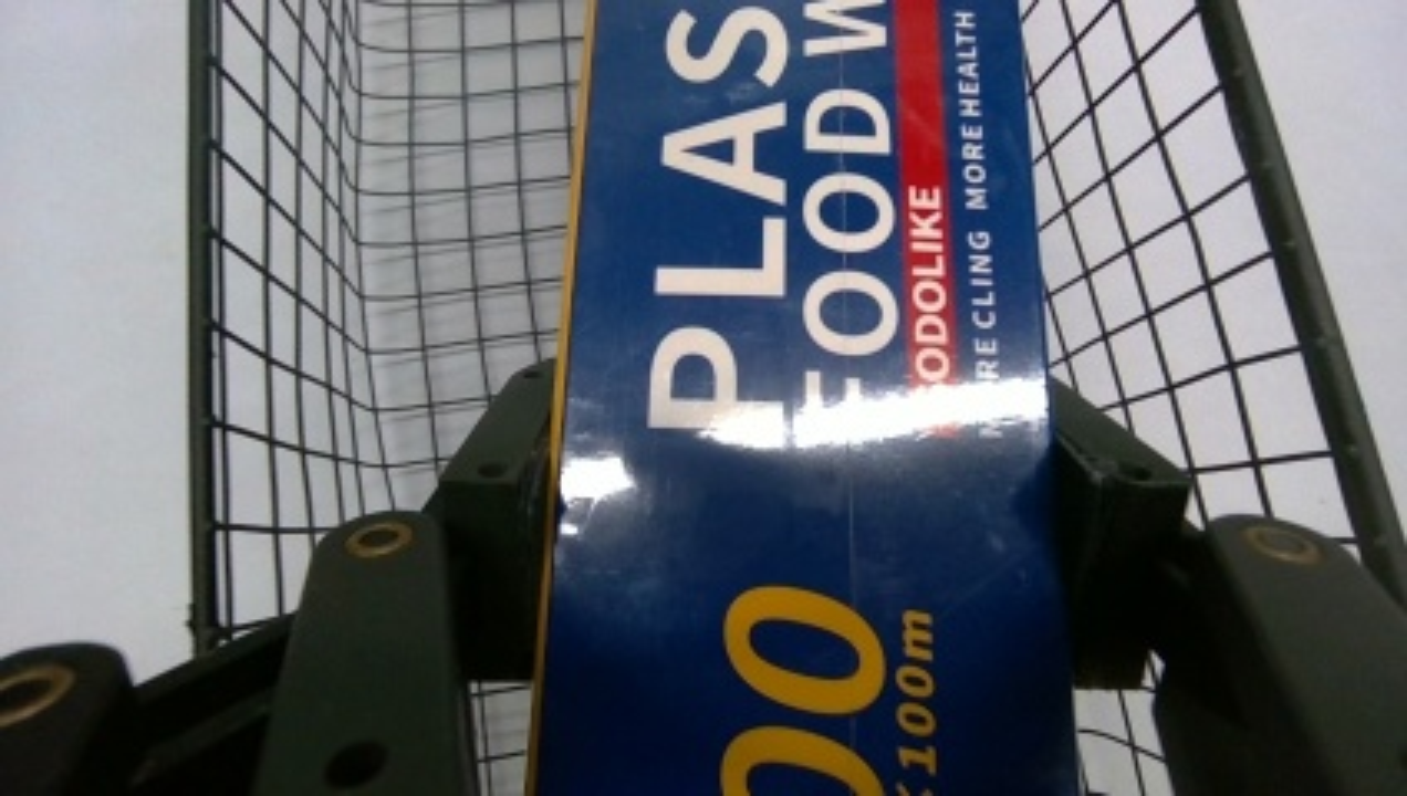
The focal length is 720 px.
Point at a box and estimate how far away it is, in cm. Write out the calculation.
Pixel: (804, 635)
Endpoints: (559, 398), (1046, 398)
Size in pixels = 1046 - 559 = 487 px
Real size ~ 5.1 cm
Depth = focal length * real size / size in pixels = 720 * 5.1 / 487 = 7.5 cm
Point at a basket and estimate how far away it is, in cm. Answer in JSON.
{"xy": [383, 107], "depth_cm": 19.3}
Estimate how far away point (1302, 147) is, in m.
0.19
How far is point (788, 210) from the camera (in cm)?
8.0
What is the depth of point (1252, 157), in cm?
9.8
